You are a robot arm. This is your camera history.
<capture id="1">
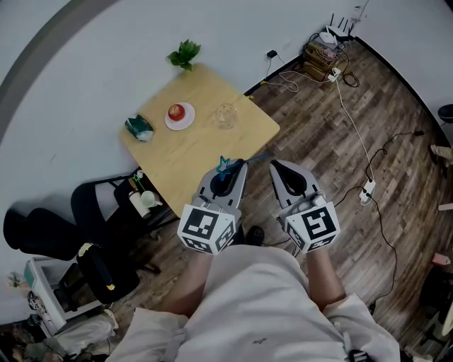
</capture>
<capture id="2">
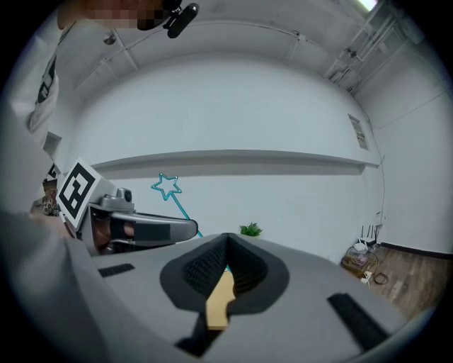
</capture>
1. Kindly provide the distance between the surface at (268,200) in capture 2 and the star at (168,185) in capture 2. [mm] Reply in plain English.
As the crow flies, the surface at (268,200) in capture 2 to the star at (168,185) in capture 2 is 889 millimeters.
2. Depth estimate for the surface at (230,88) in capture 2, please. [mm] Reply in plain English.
By my estimate, the surface at (230,88) in capture 2 is 845 millimeters from the camera.
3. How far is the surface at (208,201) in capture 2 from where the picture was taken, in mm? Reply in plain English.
The surface at (208,201) in capture 2 is at a depth of 872 millimeters.
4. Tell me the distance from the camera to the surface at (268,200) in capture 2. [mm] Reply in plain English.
The surface at (268,200) in capture 2 sits 894 millimeters from the camera.
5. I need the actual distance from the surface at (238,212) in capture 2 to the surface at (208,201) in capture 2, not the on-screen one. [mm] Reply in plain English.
Going straight from the surface at (238,212) in capture 2 to the surface at (208,201) in capture 2 covers 260 millimeters.
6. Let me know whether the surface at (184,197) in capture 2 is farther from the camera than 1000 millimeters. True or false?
false
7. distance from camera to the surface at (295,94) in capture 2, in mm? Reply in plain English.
The distance from the camera to the surface at (295,94) in capture 2 is 892 millimeters.
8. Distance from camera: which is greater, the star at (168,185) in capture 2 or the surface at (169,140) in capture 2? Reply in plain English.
In terms of distance to the camera, between the star at (168,185) in capture 2 and the surface at (169,140) in capture 2 the larger belongs to the star at (168,185) in capture 2.
